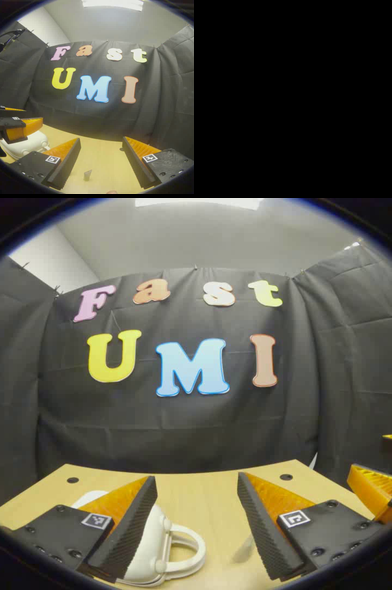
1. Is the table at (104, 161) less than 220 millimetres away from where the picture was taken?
no
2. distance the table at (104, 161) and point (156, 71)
1084 millimetres
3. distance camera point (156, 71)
769 millimetres
